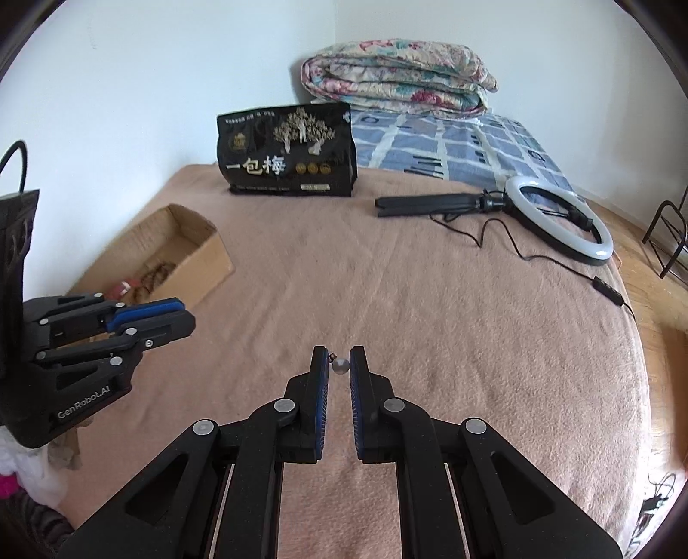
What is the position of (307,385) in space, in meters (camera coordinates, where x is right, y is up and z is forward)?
(-0.011, -0.035, 0.086)

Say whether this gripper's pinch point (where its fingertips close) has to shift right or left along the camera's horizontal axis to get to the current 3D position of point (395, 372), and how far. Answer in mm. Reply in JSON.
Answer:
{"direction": "right", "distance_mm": 47}

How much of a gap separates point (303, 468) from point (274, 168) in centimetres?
40.4

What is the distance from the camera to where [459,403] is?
0.190 metres

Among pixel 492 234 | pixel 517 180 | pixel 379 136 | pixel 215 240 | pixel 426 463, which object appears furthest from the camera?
pixel 379 136

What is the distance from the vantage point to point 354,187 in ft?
1.370

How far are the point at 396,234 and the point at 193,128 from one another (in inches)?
23.89

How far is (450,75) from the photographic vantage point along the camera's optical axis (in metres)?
0.643

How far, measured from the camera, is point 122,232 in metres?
0.411

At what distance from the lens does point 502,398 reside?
0.611 ft

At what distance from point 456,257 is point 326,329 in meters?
0.182

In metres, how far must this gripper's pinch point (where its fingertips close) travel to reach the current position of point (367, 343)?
0.113

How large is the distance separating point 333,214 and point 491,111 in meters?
1.290

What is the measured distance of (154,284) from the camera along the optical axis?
0.290 m

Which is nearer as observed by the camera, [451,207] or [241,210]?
[451,207]

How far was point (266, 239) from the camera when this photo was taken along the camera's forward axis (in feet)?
1.143

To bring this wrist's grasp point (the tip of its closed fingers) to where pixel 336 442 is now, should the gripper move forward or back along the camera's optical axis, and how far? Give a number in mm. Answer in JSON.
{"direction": "forward", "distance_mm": 51}

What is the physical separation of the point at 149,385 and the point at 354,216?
1.123 ft

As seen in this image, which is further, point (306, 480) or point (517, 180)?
point (517, 180)

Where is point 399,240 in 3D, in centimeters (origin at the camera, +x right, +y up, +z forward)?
(7.6, 5.7, 32.8)

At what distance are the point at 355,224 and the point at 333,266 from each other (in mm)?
85

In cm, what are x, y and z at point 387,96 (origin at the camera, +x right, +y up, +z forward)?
(17.8, 70.5, 79.4)

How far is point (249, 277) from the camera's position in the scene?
0.996ft

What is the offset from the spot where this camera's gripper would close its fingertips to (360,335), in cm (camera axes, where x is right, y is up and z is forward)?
(1.8, -1.0, 11.5)

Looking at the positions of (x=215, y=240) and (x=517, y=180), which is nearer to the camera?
(x=215, y=240)

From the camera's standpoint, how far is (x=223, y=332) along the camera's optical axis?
0.834 ft

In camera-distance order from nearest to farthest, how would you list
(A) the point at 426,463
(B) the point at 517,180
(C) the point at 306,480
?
(A) the point at 426,463
(C) the point at 306,480
(B) the point at 517,180
